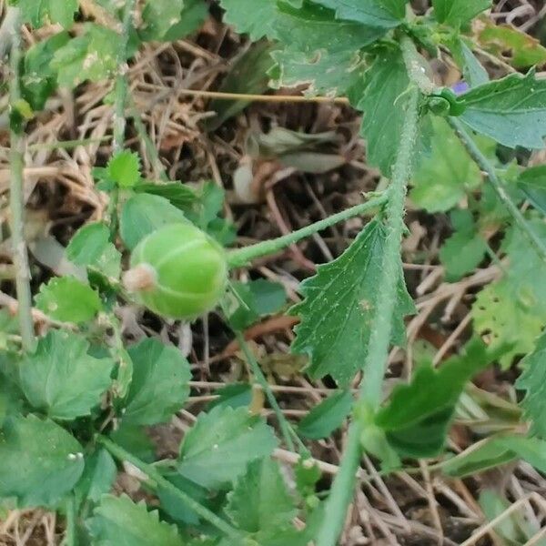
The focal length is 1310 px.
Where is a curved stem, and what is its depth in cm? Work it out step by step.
Position in the image: (20, 194)
Edge pixels: (15, 8), (25, 349)
Span in pixels = √((25 − 15)² + (349 − 8)²) = 341 px
Physical span ≈ 4.1 cm
Distance from the camera = focal length × physical span ÷ span in pixels = 1310 × 4.1 ÷ 341 = 15.8 cm
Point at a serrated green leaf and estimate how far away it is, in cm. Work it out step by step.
Position in the image: (345, 308)
Edge pixels: (318, 376), (379, 221)
Span in pixels = √((379 − 318)² + (376 − 221)²) = 167 px
Physical span ≈ 1.7 cm
Distance from the camera = focal length × physical span ÷ span in pixels = 1310 × 1.7 ÷ 167 = 13.3 cm
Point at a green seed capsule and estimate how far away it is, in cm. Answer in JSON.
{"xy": [177, 271], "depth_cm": 11.2}
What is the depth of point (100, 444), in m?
0.135
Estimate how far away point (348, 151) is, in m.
0.187
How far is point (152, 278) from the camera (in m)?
0.112
